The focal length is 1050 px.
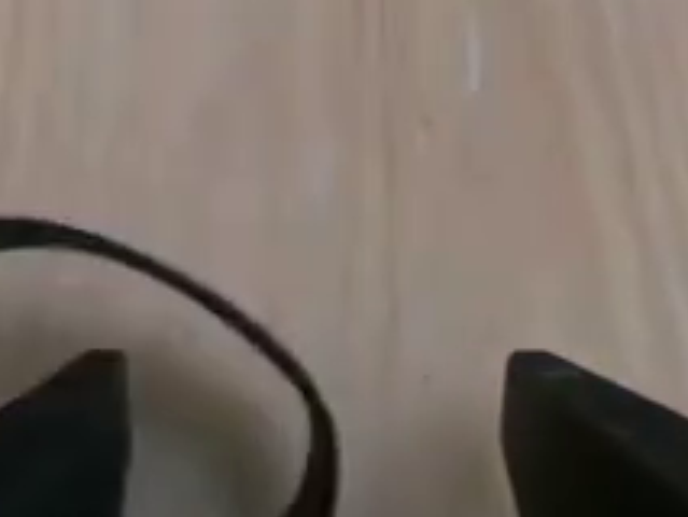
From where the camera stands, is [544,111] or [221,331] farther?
[544,111]

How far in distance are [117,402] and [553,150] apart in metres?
0.065

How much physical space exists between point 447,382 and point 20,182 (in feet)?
0.173

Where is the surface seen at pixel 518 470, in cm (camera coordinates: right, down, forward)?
(1.7, 2.0, 10.6)

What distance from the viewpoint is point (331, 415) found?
11.5 centimetres

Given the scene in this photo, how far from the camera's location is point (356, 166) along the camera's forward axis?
12.6cm

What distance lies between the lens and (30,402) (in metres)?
0.089

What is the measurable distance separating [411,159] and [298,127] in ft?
0.047

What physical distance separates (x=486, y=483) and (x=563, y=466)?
0.89 inches

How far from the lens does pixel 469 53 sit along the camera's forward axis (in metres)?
0.136

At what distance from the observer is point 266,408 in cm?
11.3

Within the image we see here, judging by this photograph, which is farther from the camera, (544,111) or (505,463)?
(544,111)

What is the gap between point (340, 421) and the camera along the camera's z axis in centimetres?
11.5

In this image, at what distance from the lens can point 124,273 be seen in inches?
4.50

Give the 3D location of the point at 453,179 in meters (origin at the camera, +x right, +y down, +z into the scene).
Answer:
(0.013, -0.010, 0.129)

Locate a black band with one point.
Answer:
(321,473)

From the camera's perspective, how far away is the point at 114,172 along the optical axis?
0.118 meters
